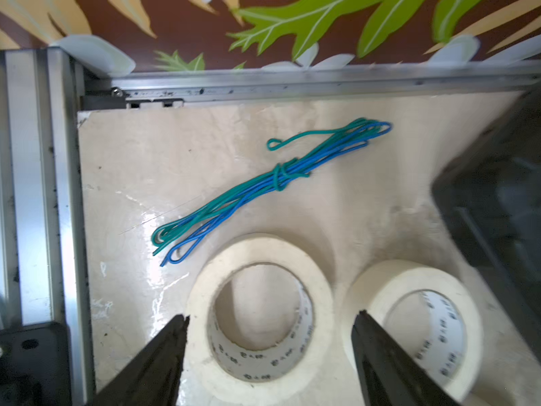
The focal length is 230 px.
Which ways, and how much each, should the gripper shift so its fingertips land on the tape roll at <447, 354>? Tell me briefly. It's 153 mm right, 117 mm down and 59 mm forward.
